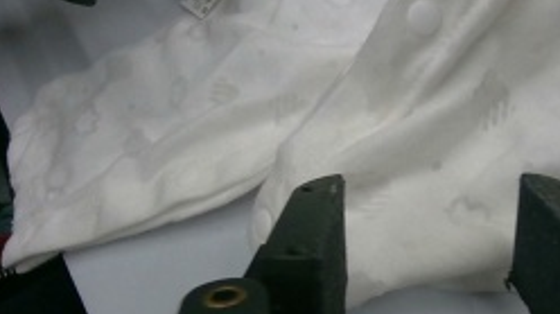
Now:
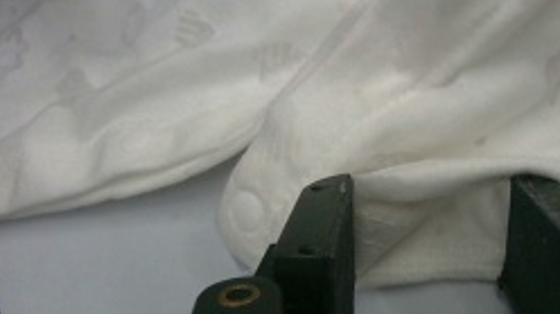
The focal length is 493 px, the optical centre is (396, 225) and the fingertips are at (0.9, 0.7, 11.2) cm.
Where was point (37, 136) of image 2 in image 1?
[111, 181]
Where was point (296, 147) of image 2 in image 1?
[292, 172]
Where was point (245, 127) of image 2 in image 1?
[269, 160]
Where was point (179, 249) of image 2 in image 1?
[224, 257]
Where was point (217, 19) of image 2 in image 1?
[242, 82]
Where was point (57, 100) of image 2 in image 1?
[124, 153]
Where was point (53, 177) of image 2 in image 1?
[126, 209]
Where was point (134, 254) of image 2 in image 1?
[190, 262]
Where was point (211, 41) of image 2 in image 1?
[237, 99]
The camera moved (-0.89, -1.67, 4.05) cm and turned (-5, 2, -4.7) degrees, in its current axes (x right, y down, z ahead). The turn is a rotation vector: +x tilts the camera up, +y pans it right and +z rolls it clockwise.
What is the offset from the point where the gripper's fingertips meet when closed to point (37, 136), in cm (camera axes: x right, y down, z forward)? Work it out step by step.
In image 1: (111, 181)
Lens distortion: small
Corrected for the turn = (111, 181) rotated by (5, -2, 4.7) degrees = (90, 111)
Disparity in x = 90 − 37 = 53 px
Pixels from centre = 90 − 396 = -306 px
Depth = (focal length × move right − pixels from centre × move ahead) ÷ disparity = (493 × (-0.89) − (-306) × 4.05) ÷ 53 = (-438.77 − (-1239.3)) ÷ 53 = 800.53 ÷ 53 = 15.1 cm
Right of the camera = (x − centre x) × depth ÷ focal length = (37 − 396) × 15.1 ÷ 493 = -11.0 cm
Down from the camera = (y − centre y) × depth ÷ focal length = (136 − 225) × 15.1 ÷ 493 = -2.7 cm
From the fingertips = (right, down, depth) − fingertips = (-11.0, -2.7, 15.1) − (0.9, 0.7, 11.2) = (-11.9, -3.4, 3.9) cm
Between the fingers? no
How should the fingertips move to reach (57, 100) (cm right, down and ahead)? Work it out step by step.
In image 1: (124, 153)
Lens distortion: small
Corrected for the turn = (124, 153) rotated by (5, -2, 4.7) degrees = (105, 83)
Disparity in x = 105 − 57 = 48 px
Pixels from centre = 105 − 396 = -291 px
Depth = (focal length × move right − pixels from centre × move ahead) ÷ disparity = (493 × (-0.89) − (-291) × 4.05) ÷ 48 = (-438.77 − (-1178.55)) ÷ 48 = 739.78 ÷ 48 = 15.4 cm
Right of the camera = (x − centre x) × depth ÷ focal length = (57 − 396) × 15.4 ÷ 493 = -10.6 cm
Down from the camera = (y − centre y) × depth ÷ focal length = (100 − 225) × 15.4 ÷ 493 = -3.9 cm
From the fingertips = (right, down, depth) − fingertips = (-10.6, -3.9, 15.4) − (0.9, 0.7, 11.2) = (-11.5, -4.6, 4.2) cm
Between the fingers? no
